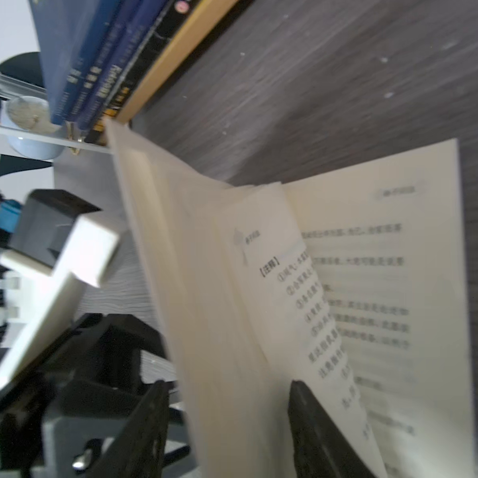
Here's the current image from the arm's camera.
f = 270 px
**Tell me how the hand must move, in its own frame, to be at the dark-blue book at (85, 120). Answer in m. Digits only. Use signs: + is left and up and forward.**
+0.119, +0.071, +0.188

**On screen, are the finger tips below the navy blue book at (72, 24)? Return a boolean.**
true

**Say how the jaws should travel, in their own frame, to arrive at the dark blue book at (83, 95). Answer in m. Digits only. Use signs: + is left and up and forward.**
+0.106, +0.089, +0.165

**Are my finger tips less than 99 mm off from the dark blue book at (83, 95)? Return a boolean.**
false

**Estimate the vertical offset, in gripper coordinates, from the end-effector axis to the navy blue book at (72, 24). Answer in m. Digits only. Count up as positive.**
+0.126

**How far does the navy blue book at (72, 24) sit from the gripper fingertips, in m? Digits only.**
0.215

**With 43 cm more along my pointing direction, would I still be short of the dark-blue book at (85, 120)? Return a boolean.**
false

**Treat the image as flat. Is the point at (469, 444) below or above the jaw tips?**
below

